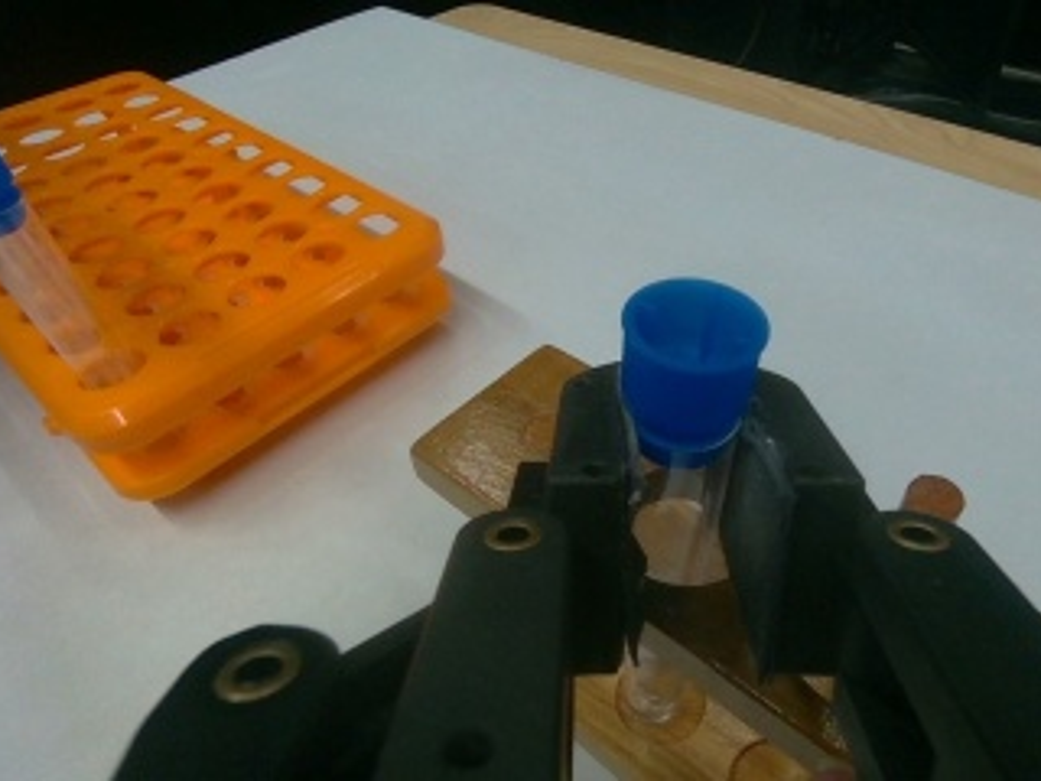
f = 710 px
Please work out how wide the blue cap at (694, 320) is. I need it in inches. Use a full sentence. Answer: The physical width of the blue cap at (694, 320) comes out to 0.5 inches.
